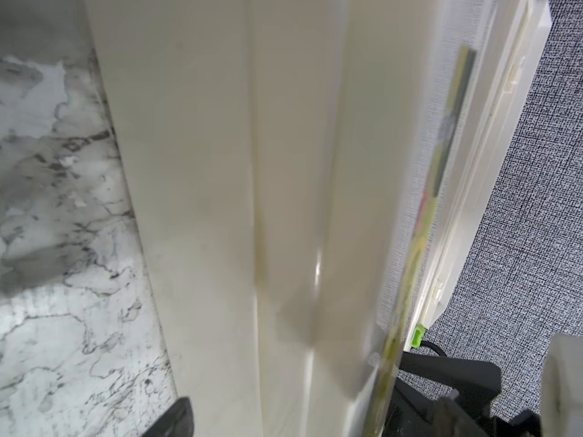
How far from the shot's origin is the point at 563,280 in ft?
1.705

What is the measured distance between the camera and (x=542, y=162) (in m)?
0.516

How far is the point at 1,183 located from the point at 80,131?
0.91 inches

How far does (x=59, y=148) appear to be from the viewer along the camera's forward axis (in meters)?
0.092

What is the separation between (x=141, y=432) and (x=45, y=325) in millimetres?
83

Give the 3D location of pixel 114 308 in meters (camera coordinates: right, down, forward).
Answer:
(-0.069, 0.033, 0.119)

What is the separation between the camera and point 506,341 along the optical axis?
59.2cm

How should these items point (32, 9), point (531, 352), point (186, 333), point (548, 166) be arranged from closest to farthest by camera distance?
point (32, 9) < point (186, 333) < point (548, 166) < point (531, 352)

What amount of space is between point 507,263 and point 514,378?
242mm

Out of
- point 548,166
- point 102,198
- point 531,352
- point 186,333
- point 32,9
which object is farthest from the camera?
point 531,352

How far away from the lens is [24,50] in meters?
0.081

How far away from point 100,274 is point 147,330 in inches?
1.44

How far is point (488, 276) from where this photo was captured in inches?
23.50

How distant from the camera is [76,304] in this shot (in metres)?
0.108

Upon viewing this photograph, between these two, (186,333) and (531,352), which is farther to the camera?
(531,352)

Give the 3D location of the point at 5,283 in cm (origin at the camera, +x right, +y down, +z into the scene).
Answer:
(-8.2, 1.8, 9.1)

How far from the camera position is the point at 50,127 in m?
0.089

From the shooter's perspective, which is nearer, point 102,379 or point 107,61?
point 107,61

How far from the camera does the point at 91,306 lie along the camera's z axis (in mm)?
112

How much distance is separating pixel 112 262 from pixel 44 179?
0.114ft

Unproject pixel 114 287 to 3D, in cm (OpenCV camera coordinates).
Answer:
(-6.7, 2.5, 11.7)

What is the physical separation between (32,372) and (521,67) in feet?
1.276
